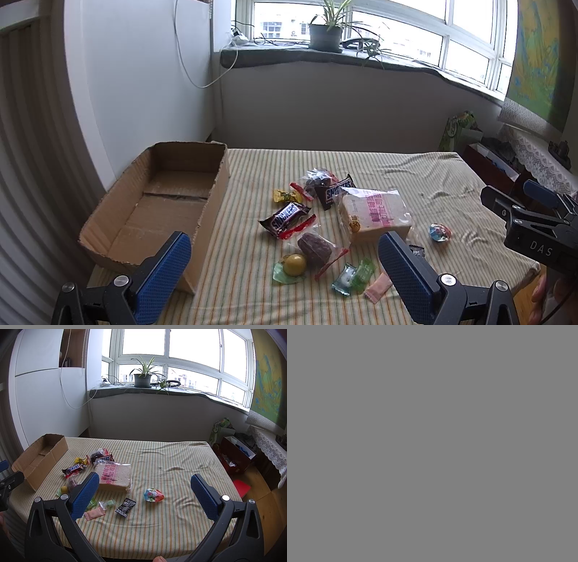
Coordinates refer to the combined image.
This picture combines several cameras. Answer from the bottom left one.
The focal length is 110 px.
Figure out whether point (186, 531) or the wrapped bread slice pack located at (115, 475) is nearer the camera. point (186, 531)
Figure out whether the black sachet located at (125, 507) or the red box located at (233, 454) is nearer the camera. black sachet
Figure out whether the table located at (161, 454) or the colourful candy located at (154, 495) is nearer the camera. colourful candy
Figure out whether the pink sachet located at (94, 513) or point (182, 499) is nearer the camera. pink sachet located at (94, 513)
